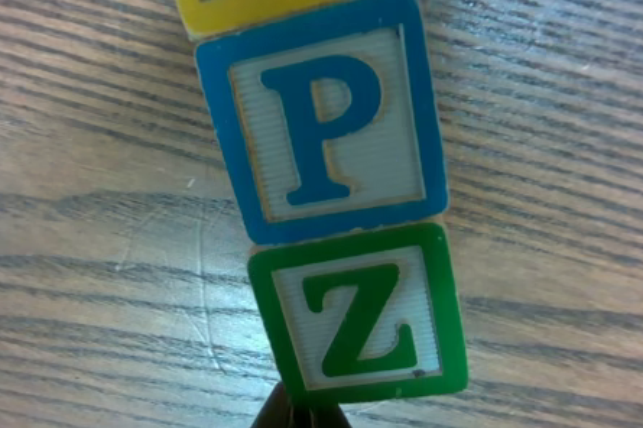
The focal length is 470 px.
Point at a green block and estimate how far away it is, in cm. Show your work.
Position in the image: (356, 292)
Edges: (268, 335), (457, 304)
Apparent size = √((457 − 268)² + (335 − 304)²) = 192 px
Real size ≈ 3.1 cm
Distance from the camera = focal length × real size ÷ apparent size = 470 × 3.1 ÷ 192 = 7.6 cm
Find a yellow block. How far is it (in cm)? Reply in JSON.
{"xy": [224, 3], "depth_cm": 6.1}
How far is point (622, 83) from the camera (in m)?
0.082
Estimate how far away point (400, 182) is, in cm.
6.6
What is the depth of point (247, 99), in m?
0.064
